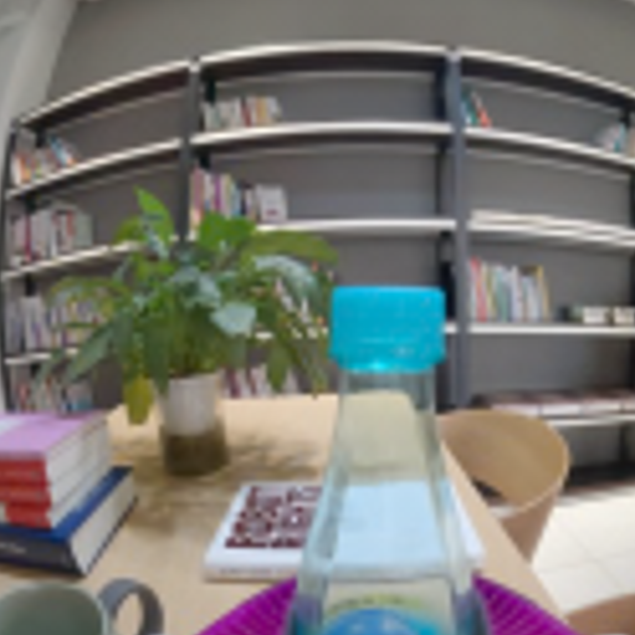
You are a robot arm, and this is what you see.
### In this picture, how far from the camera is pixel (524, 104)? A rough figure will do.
The camera is 1.9 m from pixel (524, 104).

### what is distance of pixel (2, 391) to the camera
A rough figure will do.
That's 1.8 m.

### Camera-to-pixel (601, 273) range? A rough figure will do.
I'd estimate 1.9 m.

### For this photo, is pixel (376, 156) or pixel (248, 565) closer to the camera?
The closer one is pixel (248, 565).

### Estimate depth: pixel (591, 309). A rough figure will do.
Looks like 1.7 m.

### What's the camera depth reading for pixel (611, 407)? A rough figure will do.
About 1.7 m.

